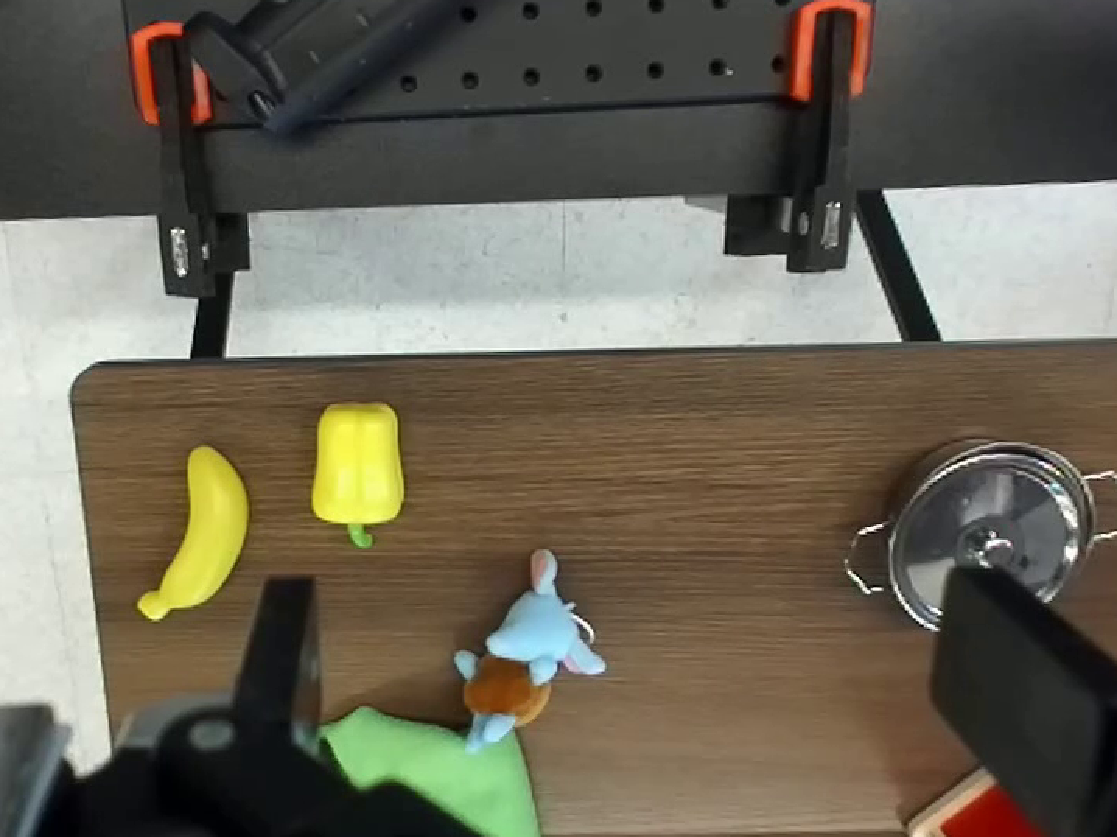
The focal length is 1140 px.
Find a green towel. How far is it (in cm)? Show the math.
Location: (388, 749)
Edge pixels: (343, 717), (534, 808)
Span in pixels = √((534 - 343)² + (808 - 717)²) = 212 px
Physical span ≈ 12.0 cm
Distance from the camera = focal length × physical span / span in pixels = 1140 × 12.0 / 212 = 64.5 cm
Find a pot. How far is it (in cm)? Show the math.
Location: (990, 500)
Edge pixels: (903, 607), (1063, 457)
Span in pixels = √((1063 - 903)² + (607 - 457)²) = 219 px
Physical span ≈ 10.4 cm
Distance from the camera = focal length × physical span / span in pixels = 1140 × 10.4 / 219 = 54.1 cm
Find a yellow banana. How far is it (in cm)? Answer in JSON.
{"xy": [215, 528], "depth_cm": 57.1}
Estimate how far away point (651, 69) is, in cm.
47.4
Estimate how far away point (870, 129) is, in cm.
48.5
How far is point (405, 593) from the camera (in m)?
0.613
